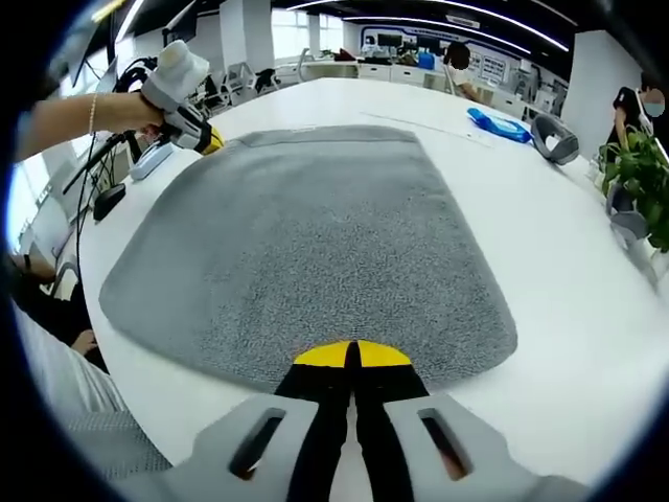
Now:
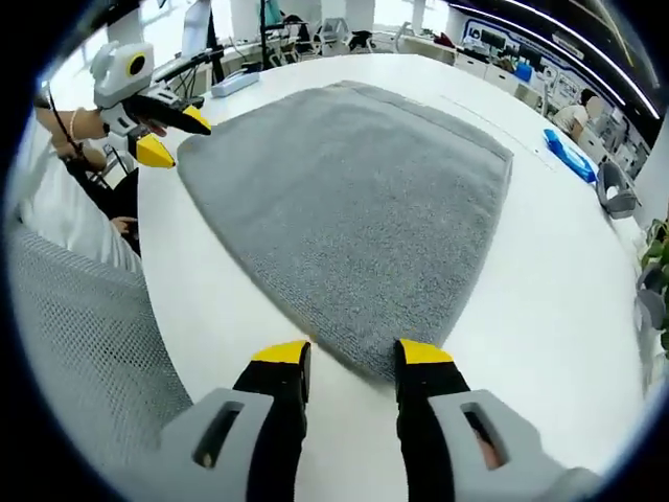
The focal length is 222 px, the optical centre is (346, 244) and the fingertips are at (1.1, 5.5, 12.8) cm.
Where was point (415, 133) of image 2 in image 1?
[328, 158]
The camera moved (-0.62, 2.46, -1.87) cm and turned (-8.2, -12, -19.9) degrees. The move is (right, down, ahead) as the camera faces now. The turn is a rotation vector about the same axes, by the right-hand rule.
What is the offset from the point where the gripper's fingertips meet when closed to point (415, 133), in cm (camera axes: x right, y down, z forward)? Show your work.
Same point in image 1: (328, 158)
Lens distortion: too large to triangulate
Depth by eye ≈ 25.2 cm
Right of the camera ≈ 9.0 cm
Down from the camera ≈ -14.4 cm
From the fingertips = (right, down, depth) - fingertips = (9.0, -14.4, 25.2) - (1.1, 5.5, 12.8) = (7.9, -19.9, 12.4) cm
Between the fingers? no
